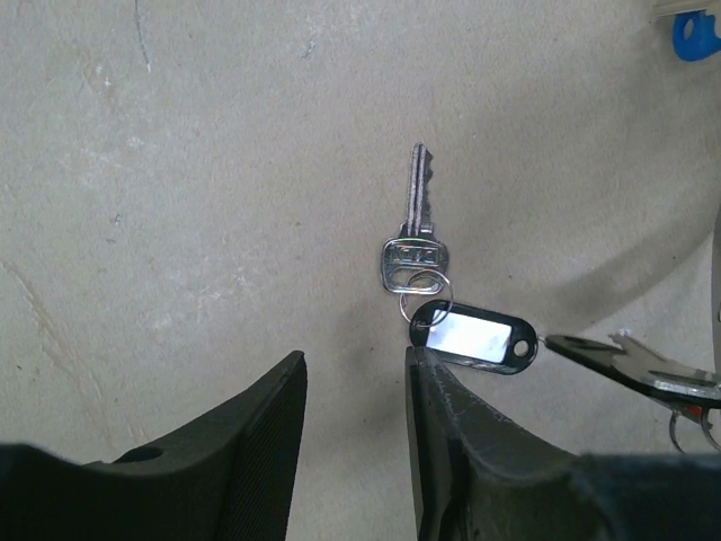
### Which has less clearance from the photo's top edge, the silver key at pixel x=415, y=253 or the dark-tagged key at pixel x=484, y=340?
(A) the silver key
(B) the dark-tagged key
(A) the silver key

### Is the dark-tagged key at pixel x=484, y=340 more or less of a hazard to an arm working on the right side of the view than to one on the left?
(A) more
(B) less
(A) more

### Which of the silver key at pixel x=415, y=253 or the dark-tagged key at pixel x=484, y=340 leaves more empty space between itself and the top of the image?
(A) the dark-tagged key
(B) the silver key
(A) the dark-tagged key

